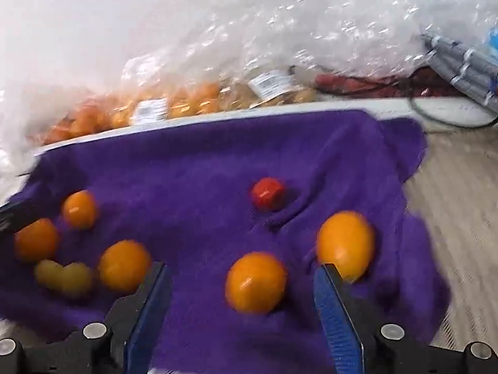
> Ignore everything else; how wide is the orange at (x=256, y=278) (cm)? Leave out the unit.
3.1
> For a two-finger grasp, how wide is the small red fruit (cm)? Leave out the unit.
2.4
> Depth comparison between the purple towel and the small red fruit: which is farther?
purple towel
